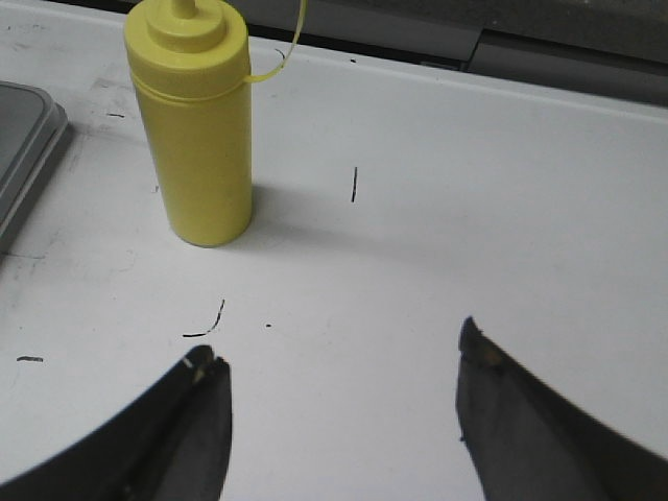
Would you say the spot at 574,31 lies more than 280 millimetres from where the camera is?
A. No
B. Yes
B
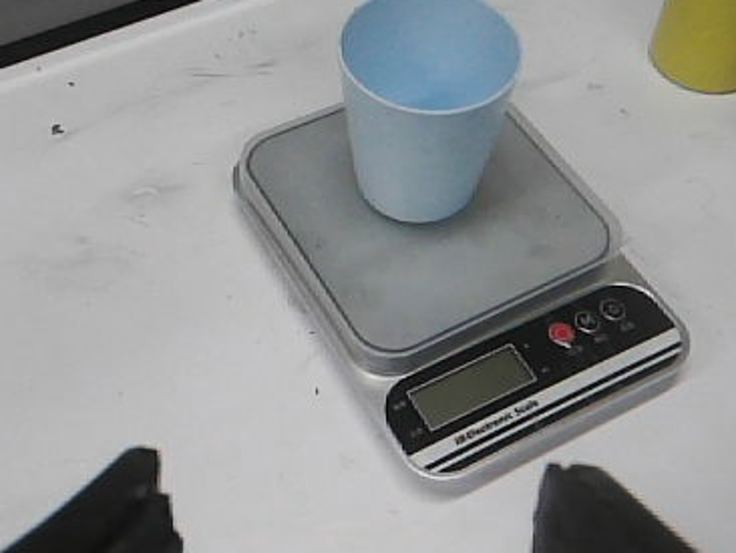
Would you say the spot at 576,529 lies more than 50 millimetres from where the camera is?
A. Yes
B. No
A
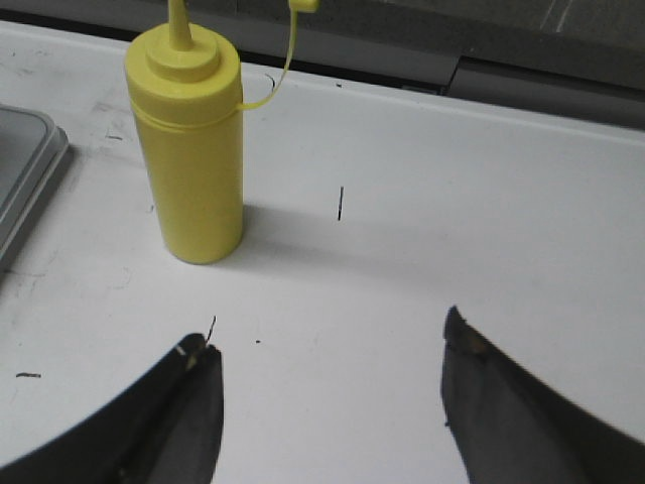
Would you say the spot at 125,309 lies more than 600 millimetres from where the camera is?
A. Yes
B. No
B
